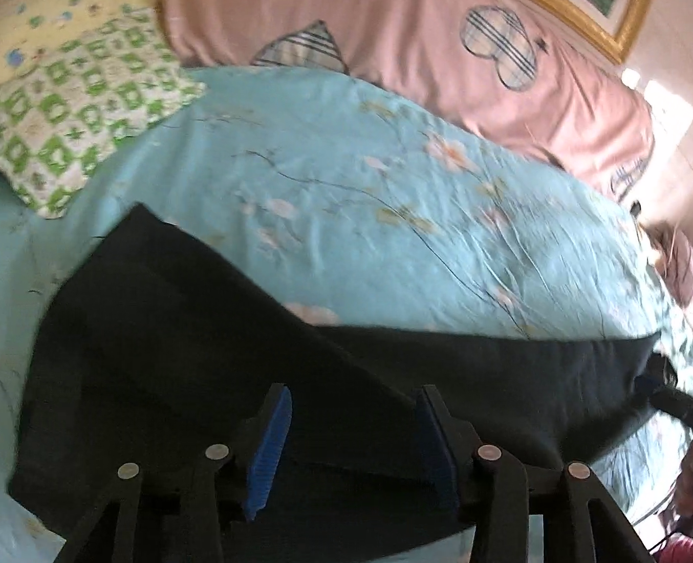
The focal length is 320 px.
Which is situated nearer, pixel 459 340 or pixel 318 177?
pixel 459 340

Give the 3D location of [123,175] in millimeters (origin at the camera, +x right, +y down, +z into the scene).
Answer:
(-261, -131, 288)

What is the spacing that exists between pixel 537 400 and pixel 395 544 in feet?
0.56

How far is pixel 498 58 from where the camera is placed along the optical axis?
0.46m

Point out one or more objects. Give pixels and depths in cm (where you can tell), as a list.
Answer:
- black pants [196, 354]
- blue floral bedsheet [360, 181]: 37.5 cm

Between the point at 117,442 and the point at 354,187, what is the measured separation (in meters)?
0.34

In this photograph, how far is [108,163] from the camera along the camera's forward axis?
298 mm

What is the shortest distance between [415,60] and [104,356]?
62.3cm

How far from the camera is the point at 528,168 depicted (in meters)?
0.56

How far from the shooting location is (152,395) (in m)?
0.16

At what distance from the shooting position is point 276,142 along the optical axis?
1.268 feet

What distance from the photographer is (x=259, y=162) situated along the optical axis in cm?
35.2

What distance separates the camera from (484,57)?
46.2 centimetres

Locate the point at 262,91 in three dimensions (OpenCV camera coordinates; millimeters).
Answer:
(-139, -319, 444)

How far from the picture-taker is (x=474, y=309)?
29.9 cm

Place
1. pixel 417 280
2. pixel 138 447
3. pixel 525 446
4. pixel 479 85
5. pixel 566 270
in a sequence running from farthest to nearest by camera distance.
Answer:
pixel 479 85 > pixel 566 270 > pixel 417 280 > pixel 525 446 > pixel 138 447

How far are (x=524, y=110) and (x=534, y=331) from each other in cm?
53.7

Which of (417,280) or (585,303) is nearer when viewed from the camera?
(417,280)
